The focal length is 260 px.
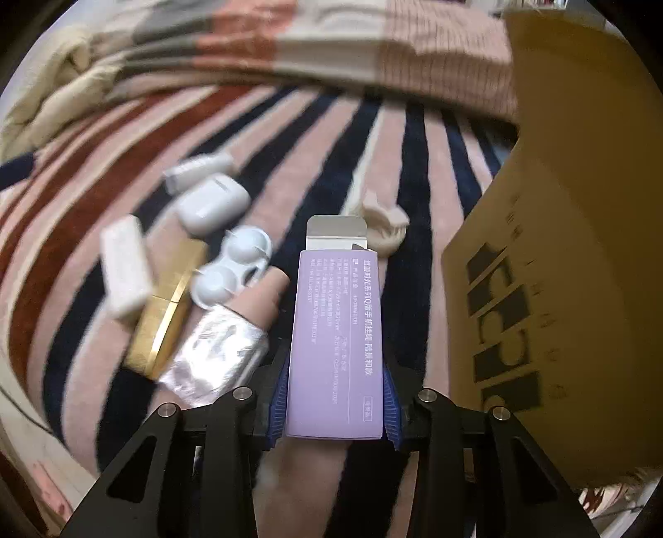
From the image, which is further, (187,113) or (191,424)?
(187,113)

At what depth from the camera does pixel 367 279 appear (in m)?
0.110

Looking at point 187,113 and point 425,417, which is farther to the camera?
point 187,113

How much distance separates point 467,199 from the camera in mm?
232

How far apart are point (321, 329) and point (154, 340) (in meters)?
0.092

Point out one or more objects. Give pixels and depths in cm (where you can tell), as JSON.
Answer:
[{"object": "striped blanket", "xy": [352, 166], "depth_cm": 22.7}, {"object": "cardboard box", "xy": [560, 248]}]

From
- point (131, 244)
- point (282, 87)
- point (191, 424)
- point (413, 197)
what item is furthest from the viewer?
point (282, 87)

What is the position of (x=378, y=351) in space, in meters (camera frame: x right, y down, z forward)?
(0.019, 0.027, 0.097)

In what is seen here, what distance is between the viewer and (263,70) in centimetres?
30.9

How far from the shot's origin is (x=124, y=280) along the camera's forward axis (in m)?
0.121

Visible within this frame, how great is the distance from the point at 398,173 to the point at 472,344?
181 mm

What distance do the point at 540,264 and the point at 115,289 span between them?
0.737 ft

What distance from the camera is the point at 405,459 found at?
0.360 feet

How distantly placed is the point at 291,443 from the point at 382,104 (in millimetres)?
456

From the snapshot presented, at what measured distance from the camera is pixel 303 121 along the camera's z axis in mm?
269

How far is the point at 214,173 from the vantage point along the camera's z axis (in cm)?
18.6

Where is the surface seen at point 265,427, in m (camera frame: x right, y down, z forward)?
(-0.019, 0.043, 0.066)

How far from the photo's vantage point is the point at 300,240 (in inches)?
6.84
